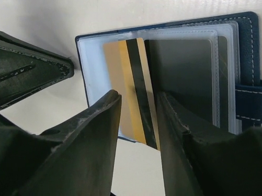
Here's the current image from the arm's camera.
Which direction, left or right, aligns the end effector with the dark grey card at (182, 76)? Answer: I'd say right.
